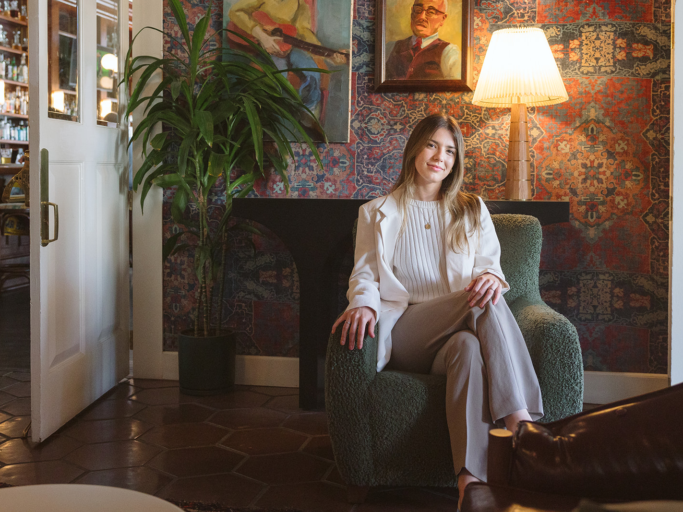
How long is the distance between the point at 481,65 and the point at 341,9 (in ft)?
2.18

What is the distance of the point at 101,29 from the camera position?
9.70ft

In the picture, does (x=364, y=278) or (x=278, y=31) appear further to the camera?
(x=278, y=31)

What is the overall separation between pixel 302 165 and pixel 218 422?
1.20 m

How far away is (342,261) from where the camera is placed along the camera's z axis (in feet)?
10.4

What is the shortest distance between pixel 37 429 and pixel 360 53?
2.02 meters

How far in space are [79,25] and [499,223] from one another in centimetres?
183

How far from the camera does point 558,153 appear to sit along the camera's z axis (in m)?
3.00

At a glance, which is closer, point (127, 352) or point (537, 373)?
point (537, 373)

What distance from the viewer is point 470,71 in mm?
3002

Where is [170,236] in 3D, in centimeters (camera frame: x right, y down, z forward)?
(-81, -9, 331)

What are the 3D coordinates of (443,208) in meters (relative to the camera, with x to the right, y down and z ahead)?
(0.35, -0.16, 2.33)

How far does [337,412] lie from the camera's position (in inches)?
77.5

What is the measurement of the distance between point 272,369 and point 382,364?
133cm

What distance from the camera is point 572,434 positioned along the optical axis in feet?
3.88

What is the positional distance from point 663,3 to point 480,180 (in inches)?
41.0

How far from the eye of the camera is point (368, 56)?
10.1ft

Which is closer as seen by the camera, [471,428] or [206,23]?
[471,428]

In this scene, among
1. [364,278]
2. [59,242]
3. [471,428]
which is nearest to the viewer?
[471,428]

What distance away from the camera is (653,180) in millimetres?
2947

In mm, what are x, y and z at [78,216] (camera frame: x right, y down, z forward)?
(-1054, -160, 2788)

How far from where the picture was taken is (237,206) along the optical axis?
2898 mm

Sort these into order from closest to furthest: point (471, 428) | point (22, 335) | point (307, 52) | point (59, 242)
1. point (471, 428)
2. point (59, 242)
3. point (307, 52)
4. point (22, 335)
